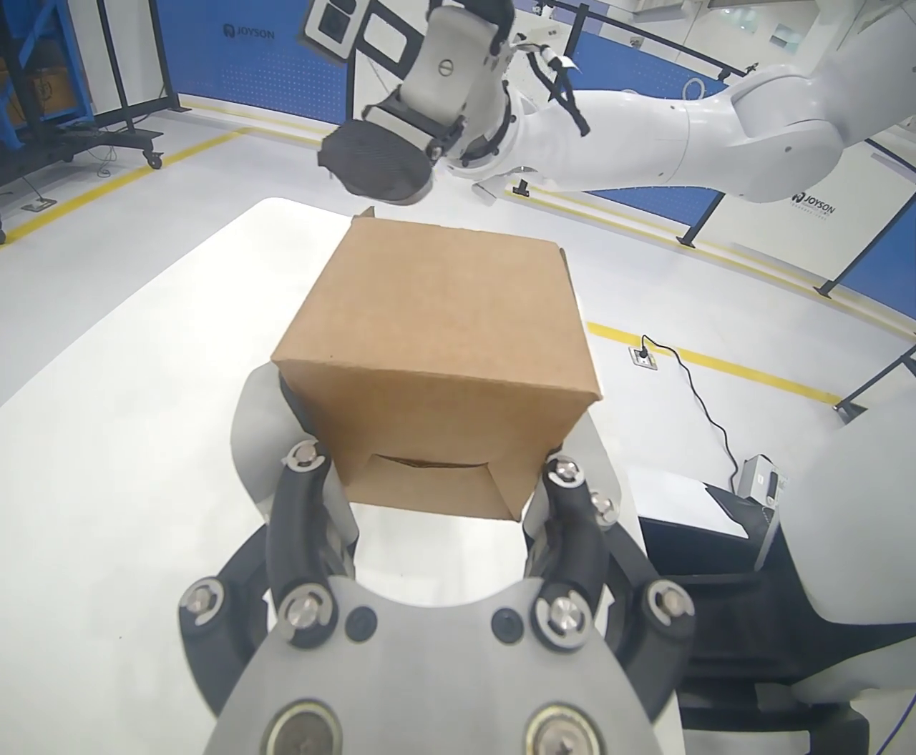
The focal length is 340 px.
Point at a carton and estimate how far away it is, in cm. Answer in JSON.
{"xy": [436, 345], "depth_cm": 8.7}
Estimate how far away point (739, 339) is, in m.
1.885
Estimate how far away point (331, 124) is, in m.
2.610
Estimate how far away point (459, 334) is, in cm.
9.0
